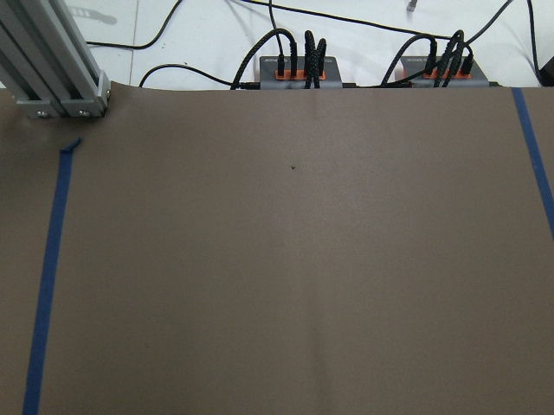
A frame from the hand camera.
What distance is there between the surface at (x=359, y=162) and the surface at (x=223, y=398) (millimeters)?
212 mm.
How far does the surface at (x=459, y=347) sit from the surface at (x=120, y=210) (millimeters)?
278 mm.
Does the surface at (x=223, y=398) or the surface at (x=120, y=210) sit farther from the camera?
The surface at (x=120, y=210).
Can you tell if the surface at (x=520, y=354) is more than 200 mm away from the camera?
Yes.
